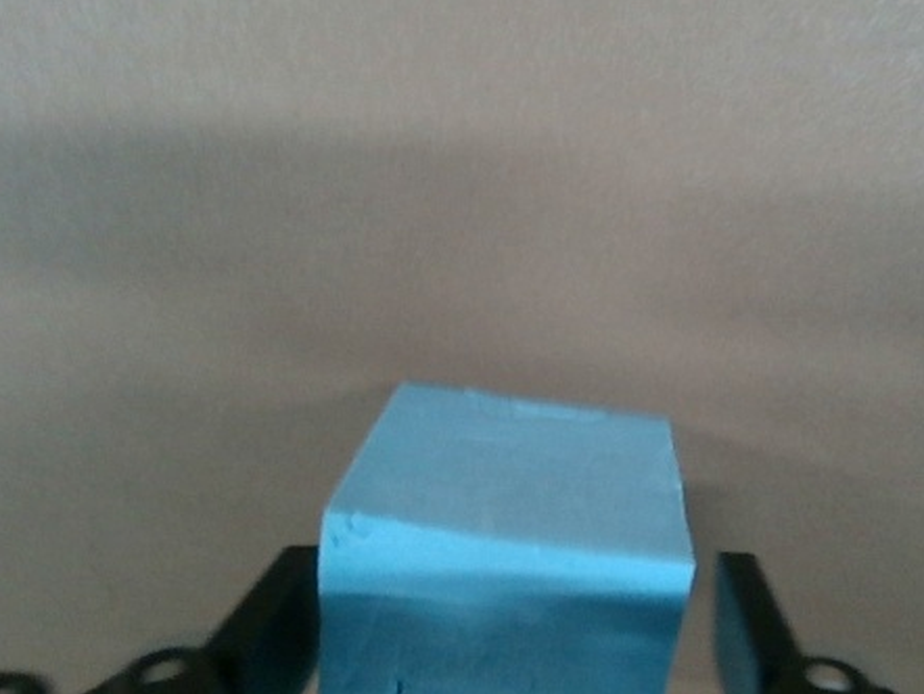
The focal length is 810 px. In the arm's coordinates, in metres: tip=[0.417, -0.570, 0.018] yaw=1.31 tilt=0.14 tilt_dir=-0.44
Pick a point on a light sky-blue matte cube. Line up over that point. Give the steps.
Light sky-blue matte cube: at (502, 621)
Spot straight below the gripper: (520, 612)
Error right in the image ≈ 0.001 m
Error up in the image ≈ 0.021 m
Image right, in the arm's axes = (cos(yaw), sin(yaw)) = (cos(1.31), sin(1.31)) = (0.258, 0.966)
Image up, in the arm's axes = (-sin(yaw), cos(yaw)) = (-0.966, 0.258)
Move = error right * image right + error up * image up = 0.001 * (0.258, 0.966) + 0.021 * (-0.966, 0.258) = (-0.020, 0.006) m
Goal = tip + move = (0.417, -0.570) + (-0.020, 0.006) = (0.397, -0.564) m
Distance to move = sqrt((-0.020)^2 + 0.006^2) = 0.021 m
Lined up to begin with (within 0.02 m)? 0.021 >= 0.02, so no
